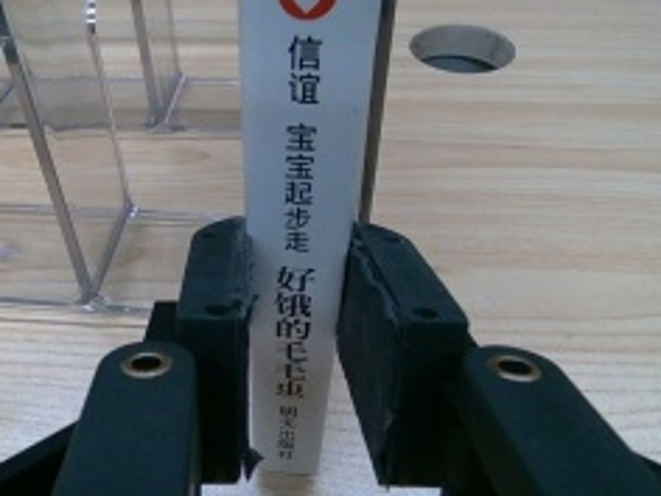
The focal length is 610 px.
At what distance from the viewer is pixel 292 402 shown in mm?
127

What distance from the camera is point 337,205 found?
0.092 metres

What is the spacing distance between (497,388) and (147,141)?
0.213 metres

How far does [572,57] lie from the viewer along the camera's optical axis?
307 mm

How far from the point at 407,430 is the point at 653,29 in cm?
31.8

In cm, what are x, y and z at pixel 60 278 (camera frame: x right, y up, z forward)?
(-9.1, -1.0, 19.5)

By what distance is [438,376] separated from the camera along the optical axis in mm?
81

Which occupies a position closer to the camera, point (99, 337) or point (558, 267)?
point (99, 337)

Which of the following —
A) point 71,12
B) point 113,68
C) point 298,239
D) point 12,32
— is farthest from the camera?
point 113,68

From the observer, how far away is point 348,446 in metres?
0.160

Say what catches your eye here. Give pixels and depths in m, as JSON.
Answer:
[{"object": "white book", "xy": [312, 169], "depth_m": 0.088}]

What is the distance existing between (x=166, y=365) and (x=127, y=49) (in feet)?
0.936

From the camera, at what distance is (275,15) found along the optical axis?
7.5 centimetres

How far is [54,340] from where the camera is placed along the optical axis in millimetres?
178

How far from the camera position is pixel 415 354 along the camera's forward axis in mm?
79

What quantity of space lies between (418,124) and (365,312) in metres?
0.187

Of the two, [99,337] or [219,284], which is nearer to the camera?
[219,284]

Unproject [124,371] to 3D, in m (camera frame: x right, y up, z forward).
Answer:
(-0.024, -0.015, 0.069)
